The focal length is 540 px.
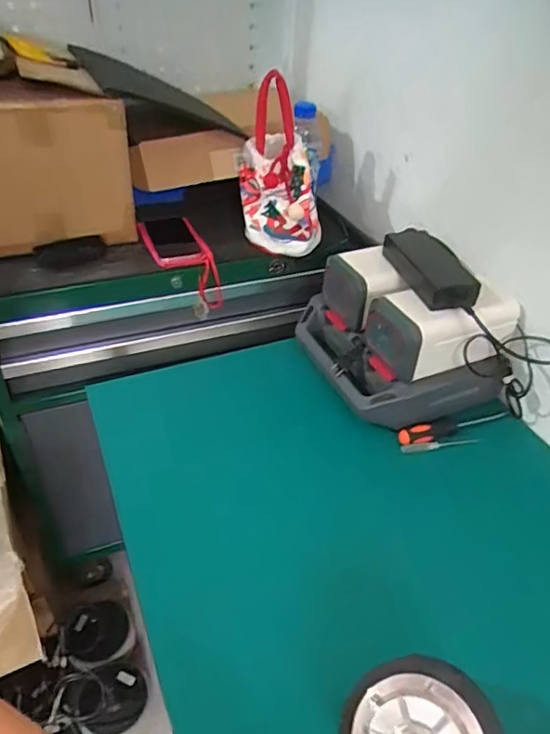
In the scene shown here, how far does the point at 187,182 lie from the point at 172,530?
68.9cm

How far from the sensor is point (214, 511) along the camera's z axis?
111.0 cm

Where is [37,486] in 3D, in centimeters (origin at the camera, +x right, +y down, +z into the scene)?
(-45.1, 22.7, 102.3)

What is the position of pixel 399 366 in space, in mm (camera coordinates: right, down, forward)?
(178, -1, 772)

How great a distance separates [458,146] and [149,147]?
0.526 m

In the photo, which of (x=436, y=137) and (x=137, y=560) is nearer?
(x=436, y=137)

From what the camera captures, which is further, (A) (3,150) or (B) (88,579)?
(B) (88,579)

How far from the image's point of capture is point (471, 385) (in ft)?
2.638

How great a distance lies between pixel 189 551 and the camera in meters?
1.116

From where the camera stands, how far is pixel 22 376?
897 mm

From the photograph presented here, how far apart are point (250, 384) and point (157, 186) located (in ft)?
1.354

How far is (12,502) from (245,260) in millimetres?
645

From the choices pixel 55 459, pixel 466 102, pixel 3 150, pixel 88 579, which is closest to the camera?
pixel 3 150

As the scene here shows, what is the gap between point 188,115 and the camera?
0.839 meters

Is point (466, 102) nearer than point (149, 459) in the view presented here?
Yes

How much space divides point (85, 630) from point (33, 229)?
84.4cm

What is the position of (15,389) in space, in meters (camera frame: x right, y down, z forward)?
(-0.436, 0.038, 0.906)

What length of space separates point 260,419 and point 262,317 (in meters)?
0.197

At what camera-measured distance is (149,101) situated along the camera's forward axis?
786 millimetres

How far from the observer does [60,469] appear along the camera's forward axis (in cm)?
100.2

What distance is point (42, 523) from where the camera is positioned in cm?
106.0

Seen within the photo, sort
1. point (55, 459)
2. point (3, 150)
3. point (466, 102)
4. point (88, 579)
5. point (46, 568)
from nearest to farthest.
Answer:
point (3, 150) < point (466, 102) < point (55, 459) < point (46, 568) < point (88, 579)

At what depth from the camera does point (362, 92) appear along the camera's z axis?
1038 mm
